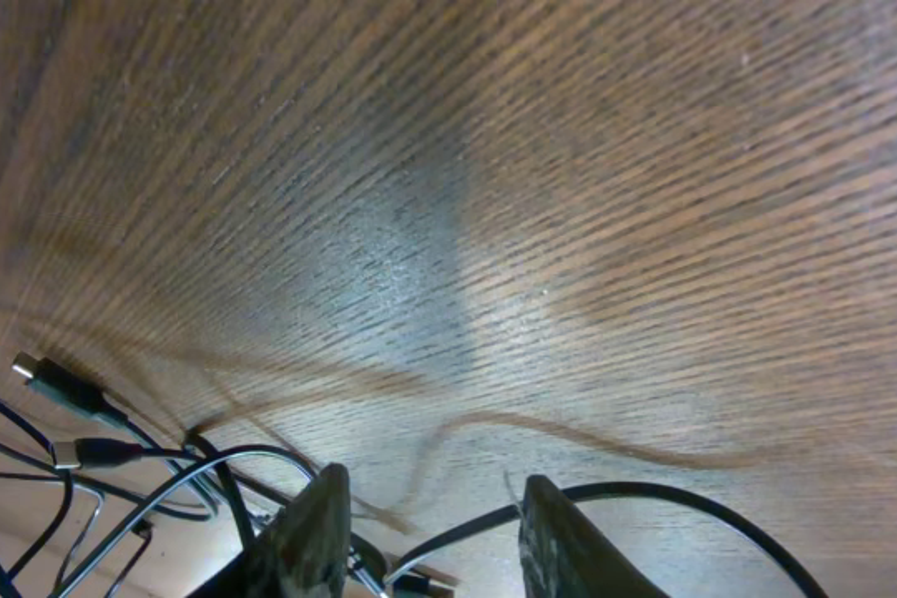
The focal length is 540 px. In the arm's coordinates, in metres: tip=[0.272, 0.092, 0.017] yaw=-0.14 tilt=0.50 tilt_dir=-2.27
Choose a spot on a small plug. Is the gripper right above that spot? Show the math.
Small plug: at (50, 379)
Going straight down, the gripper lands at: (476, 370)
Gap right in the picture ~ -0.140 m
Gap up in the picture ~ -0.057 m
Picture right, in the arm's axes = (cos(yaw), sin(yaw)) = (cos(-0.14), sin(-0.14)) = (0.990, -0.140)
Picture up, in the arm's axes = (-sin(yaw), cos(yaw)) = (0.140, 0.990)
Move = gap right * picture right + gap up * picture up = -0.140 * (0.990, -0.140) + (-0.057) * (0.140, 0.990) = (-0.147, -0.037) m
Target = tip + move = (0.272, 0.092) + (-0.147, -0.037) = (0.125, 0.055) m
Distance to move = sqrt((-0.147)**2 + (-0.037)**2) = 0.152 m
Lined up (within 0.02 m)? 0.152 >= 0.02, so no
